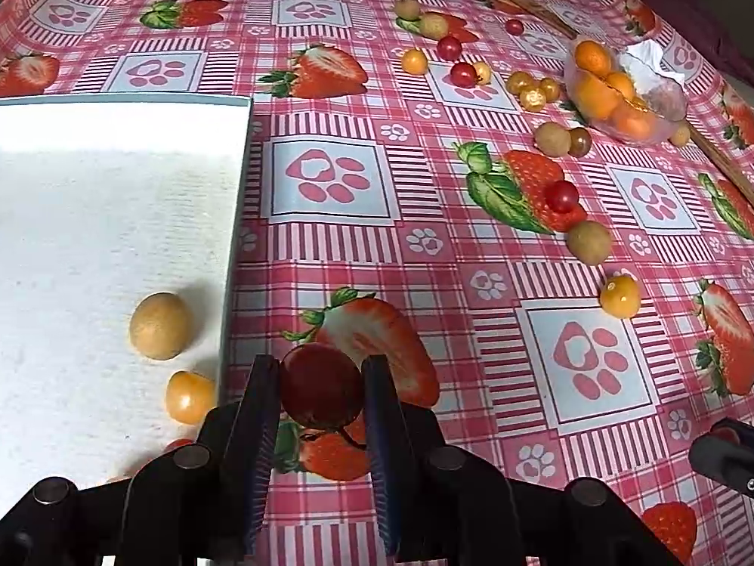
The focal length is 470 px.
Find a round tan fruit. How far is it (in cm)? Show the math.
Position in the image: (163, 327)
Edge pixels: (138, 304), (183, 349)
Size in pixels = √((183 − 138)² + (349 − 304)²) = 64 px
Physical size ≈ 2.4 cm
Depth = focal length × physical size ÷ size in pixels = 470 × 2.4 ÷ 64 = 17.6 cm
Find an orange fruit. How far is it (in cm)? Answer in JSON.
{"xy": [595, 99], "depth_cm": 31.0}
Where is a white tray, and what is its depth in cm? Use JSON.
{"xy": [16, 248], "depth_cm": 20.7}
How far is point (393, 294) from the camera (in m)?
0.219
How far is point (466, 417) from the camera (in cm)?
18.2
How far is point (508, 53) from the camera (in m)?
0.408
